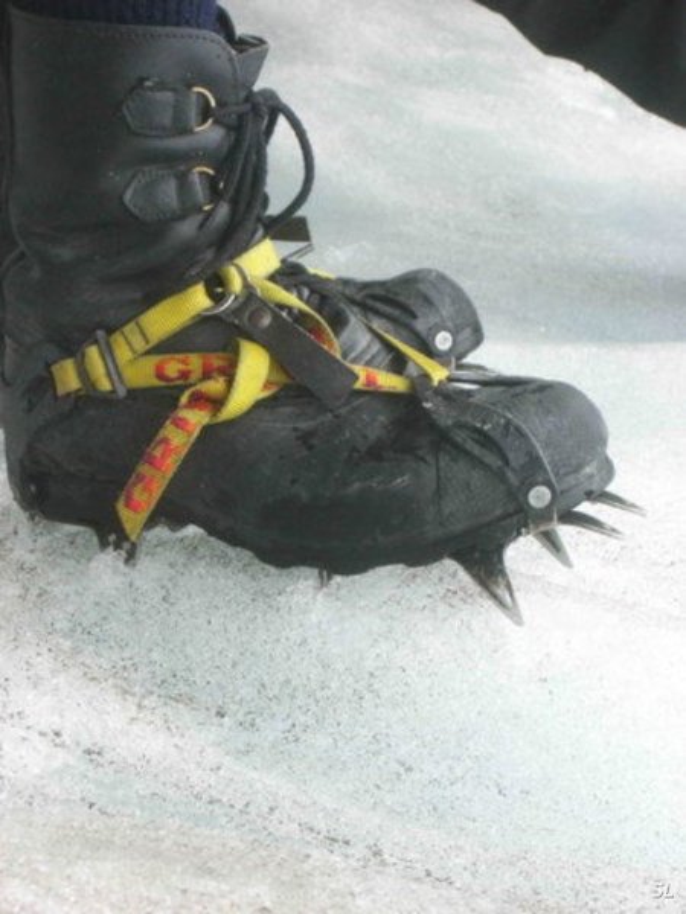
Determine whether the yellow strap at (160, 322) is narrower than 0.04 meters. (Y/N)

Y.

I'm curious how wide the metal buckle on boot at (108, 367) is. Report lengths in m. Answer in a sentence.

It measures about 0.02 meters.

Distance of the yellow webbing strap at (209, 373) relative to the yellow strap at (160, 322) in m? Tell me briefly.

Roughly 0.04 meters.

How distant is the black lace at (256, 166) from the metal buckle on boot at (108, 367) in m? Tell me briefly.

Close to 0.13 meters.

